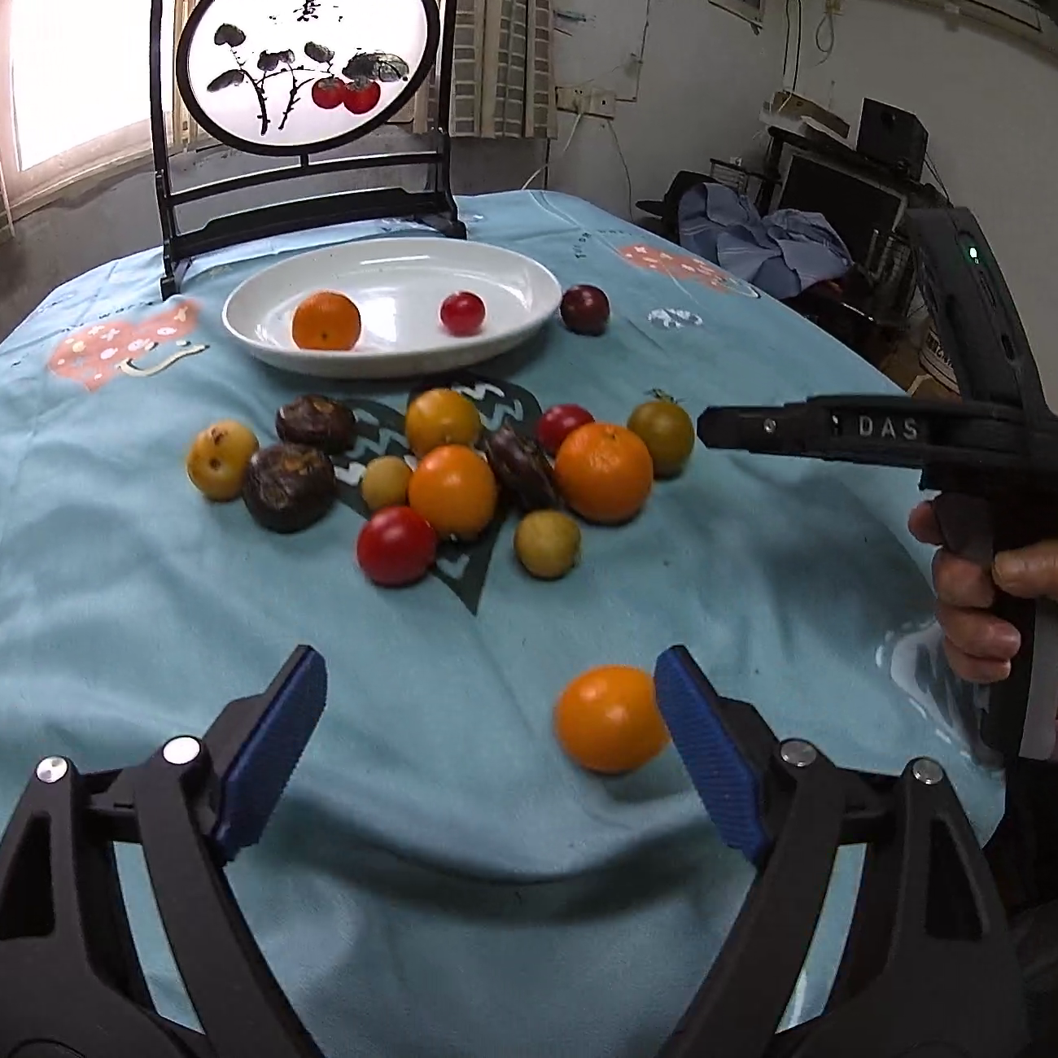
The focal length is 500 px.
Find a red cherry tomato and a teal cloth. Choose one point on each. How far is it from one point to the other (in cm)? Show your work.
Red cherry tomato: at (395, 545), depth ≈ 18.4 cm
Teal cloth: at (440, 890), depth ≈ 11.6 cm
Difference in the image plane ≈ 10.1 cm
Depth difference = 18.4 - 11.6 = 6.8 cm
Distance = √(difference in the image plane² + depth difference²) = √(10.1² + 6.8²) = 12.2 cm
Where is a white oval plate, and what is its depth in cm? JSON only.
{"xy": [400, 281], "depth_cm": 41.2}
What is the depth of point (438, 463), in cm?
20.3
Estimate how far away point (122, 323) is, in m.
0.354
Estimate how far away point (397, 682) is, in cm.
16.6
